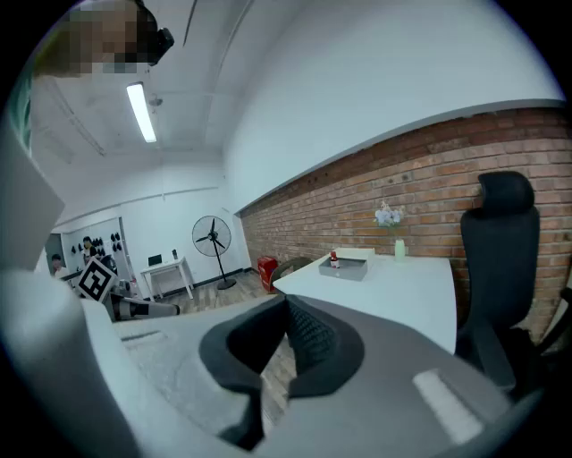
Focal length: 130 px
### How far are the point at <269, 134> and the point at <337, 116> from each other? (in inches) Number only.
32.4

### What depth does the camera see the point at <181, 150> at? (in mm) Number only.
2436

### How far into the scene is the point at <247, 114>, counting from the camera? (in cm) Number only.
156.7

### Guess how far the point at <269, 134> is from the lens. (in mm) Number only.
1252

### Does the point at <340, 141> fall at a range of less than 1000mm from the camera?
yes

